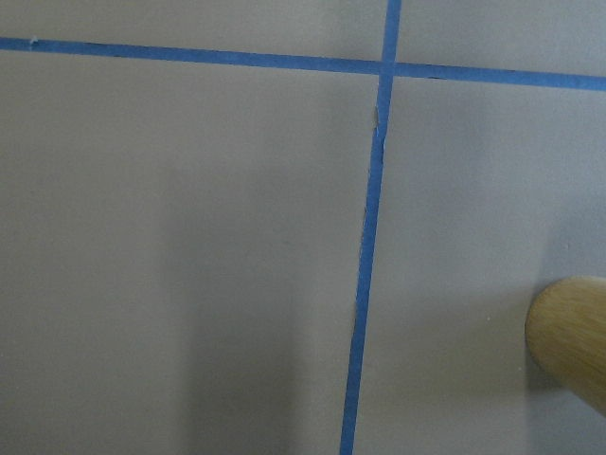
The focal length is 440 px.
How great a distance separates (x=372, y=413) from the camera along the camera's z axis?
338 millimetres

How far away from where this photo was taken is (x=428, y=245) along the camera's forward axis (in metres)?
0.331

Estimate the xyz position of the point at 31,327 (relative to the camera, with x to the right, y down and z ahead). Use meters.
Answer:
(-0.225, 0.084, 0.360)

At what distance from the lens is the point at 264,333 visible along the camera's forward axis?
0.343 metres

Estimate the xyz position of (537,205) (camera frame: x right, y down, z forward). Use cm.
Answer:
(17.2, -1.5, 32.3)

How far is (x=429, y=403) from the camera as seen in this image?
13.14 inches

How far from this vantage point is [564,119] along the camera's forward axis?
320 mm

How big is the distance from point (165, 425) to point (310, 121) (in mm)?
267

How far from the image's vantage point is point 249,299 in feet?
1.128

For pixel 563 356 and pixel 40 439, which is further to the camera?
pixel 40 439

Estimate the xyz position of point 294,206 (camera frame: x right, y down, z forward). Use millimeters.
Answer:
(-7, -15, 339)

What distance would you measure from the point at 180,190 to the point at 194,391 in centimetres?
16.0

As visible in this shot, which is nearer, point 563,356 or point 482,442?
point 563,356

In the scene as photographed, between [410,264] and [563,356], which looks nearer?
[563,356]

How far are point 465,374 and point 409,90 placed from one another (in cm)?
21.8

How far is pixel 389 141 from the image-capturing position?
13.03 inches

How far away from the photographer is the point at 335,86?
334 millimetres

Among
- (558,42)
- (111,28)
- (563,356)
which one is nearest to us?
(563,356)

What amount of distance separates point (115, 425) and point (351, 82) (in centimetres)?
33.2

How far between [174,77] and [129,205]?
10.7 centimetres

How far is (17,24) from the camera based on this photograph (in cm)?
35.5

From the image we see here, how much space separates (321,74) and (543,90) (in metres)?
0.164

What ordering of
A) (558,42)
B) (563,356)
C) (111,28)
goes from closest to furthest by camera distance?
(563,356)
(558,42)
(111,28)
